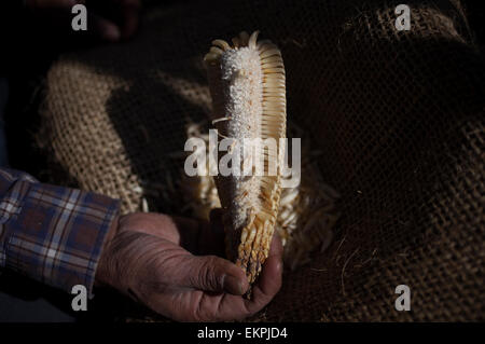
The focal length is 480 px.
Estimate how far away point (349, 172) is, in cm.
38.3
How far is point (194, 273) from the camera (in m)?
0.328
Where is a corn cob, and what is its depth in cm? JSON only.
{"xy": [241, 120], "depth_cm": 33.5}
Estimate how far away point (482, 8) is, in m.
0.424
